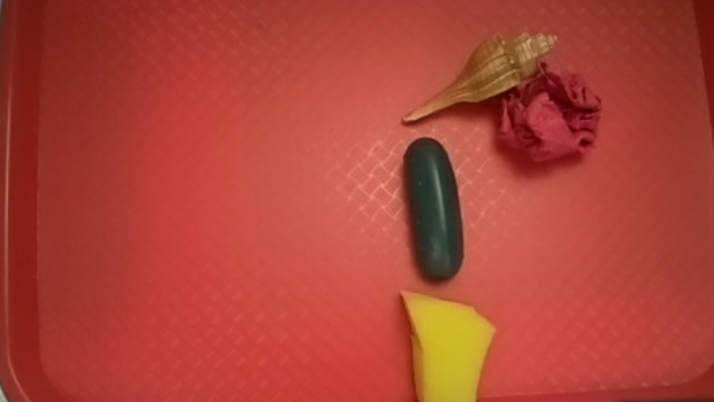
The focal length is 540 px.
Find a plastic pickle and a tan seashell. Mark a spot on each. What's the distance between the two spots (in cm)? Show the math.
Plastic pickle: at (434, 208), depth ≈ 26.1 cm
Tan seashell: at (488, 75), depth ≈ 25.7 cm
Gap in the image plane ≈ 6.9 cm
Depth gap = 26.1 - 25.7 = 0.4 cm
Total distance = √(gap in the image plane² + depth gap²) = √(6.9² + 0.4²) = 6.9 cm
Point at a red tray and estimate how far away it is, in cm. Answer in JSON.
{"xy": [138, 196], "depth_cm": 27.4}
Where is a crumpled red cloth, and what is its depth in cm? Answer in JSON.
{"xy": [551, 117], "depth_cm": 24.7}
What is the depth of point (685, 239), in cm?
28.1
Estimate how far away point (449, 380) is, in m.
0.246
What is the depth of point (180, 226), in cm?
27.4
